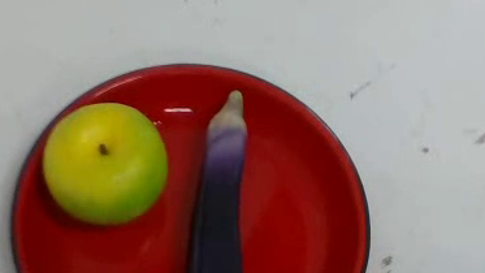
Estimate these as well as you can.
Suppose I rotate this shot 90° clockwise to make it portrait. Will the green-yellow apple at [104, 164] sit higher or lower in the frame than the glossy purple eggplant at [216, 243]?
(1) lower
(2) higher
2
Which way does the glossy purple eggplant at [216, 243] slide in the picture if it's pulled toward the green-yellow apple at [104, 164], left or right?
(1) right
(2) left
2
